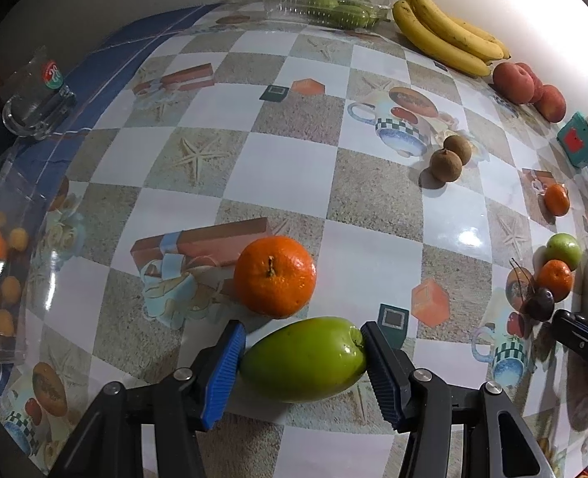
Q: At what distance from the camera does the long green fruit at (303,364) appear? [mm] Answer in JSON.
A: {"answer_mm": 90}
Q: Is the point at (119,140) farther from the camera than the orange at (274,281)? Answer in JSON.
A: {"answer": true}
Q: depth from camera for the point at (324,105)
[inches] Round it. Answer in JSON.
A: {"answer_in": 8}
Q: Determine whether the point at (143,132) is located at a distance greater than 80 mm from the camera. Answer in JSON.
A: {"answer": true}
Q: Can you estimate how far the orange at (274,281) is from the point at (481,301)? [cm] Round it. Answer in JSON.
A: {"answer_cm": 15}
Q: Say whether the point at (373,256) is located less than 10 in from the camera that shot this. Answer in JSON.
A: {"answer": true}
